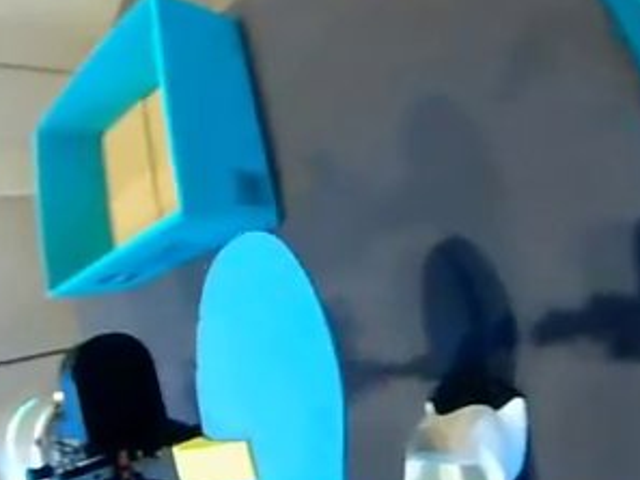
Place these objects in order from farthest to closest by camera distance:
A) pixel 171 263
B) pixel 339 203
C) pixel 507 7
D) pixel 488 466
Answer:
1. pixel 171 263
2. pixel 339 203
3. pixel 507 7
4. pixel 488 466

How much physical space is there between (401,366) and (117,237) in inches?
21.20

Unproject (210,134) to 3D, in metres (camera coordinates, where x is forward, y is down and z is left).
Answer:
(0.465, -0.116, 0.113)

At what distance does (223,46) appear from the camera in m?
0.527

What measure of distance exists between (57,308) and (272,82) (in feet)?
5.298

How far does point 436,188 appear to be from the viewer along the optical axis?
0.416 metres

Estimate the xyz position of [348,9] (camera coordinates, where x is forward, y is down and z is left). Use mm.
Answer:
(475, -269, -33)

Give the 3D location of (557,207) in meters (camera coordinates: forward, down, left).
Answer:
(0.351, -0.037, -0.200)

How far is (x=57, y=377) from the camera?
64.93 inches

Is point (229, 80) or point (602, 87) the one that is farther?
point (229, 80)

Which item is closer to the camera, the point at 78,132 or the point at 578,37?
the point at 578,37

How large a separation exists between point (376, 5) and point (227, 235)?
317mm

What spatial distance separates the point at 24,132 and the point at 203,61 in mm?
1695

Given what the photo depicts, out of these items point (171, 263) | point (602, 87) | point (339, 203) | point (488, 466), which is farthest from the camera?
point (171, 263)

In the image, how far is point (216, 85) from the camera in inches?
19.54

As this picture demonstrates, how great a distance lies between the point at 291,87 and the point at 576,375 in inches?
16.69

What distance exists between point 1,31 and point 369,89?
212.6 centimetres

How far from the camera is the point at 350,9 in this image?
47.4 cm

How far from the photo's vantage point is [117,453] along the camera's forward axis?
0.231 metres

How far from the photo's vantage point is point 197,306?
0.607 meters

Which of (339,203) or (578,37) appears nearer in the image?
(578,37)

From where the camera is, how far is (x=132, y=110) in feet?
2.298

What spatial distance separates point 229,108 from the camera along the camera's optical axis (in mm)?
502
